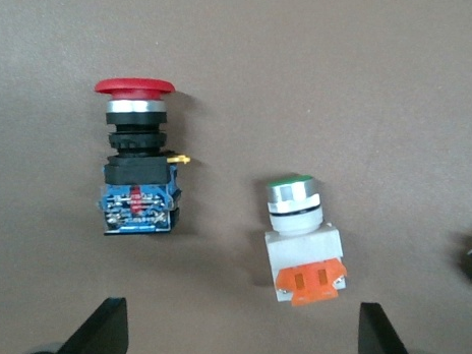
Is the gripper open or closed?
Open
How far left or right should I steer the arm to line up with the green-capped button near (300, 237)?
Right: 2.6 cm
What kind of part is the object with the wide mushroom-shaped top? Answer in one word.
Button
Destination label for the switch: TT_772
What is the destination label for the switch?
TT_772
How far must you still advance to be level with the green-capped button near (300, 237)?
3.3 cm
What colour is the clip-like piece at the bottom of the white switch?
Orange
